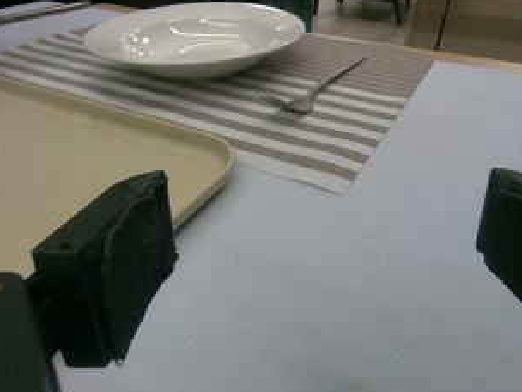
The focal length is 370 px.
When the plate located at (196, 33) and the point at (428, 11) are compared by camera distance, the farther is the point at (428, 11).
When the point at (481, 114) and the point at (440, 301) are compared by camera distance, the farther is the point at (481, 114).
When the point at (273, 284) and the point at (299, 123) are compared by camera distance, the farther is the point at (299, 123).
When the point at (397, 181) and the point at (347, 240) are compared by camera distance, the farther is the point at (397, 181).
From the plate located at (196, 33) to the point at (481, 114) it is 12.7 inches.
